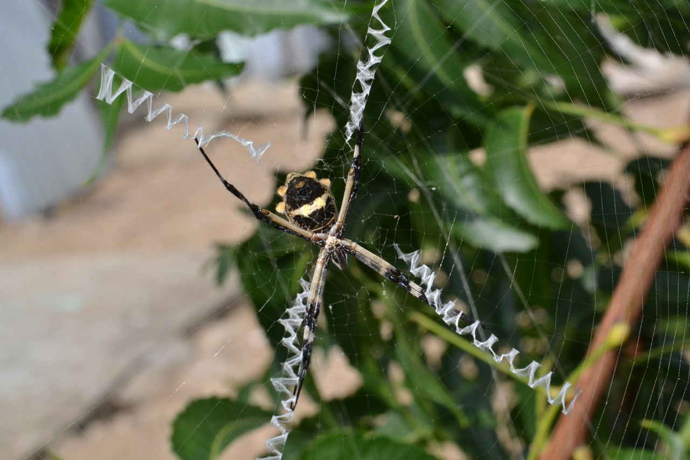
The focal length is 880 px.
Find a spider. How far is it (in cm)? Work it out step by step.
Position in the image: (325, 235)
Opposite edges: (296, 173), (296, 405)
Apparent span = 405 - 173 = 232 px
Physical span ≈ 4.2 cm
Depth = focal length × physical span / apparent span = 880 × 4.2 / 232 = 15.9 cm
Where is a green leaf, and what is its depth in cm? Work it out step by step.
Position in the image: (169, 67)
Opposite edges: (112, 63), (239, 71)
Apparent span = √((239 - 112)² + (71 - 63)²) = 127 px
Physical span ≈ 1.9 cm
Depth = focal length × physical span / apparent span = 880 × 1.9 / 127 = 13.2 cm
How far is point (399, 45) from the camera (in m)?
0.132
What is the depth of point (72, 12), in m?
0.130
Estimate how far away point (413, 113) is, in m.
0.141
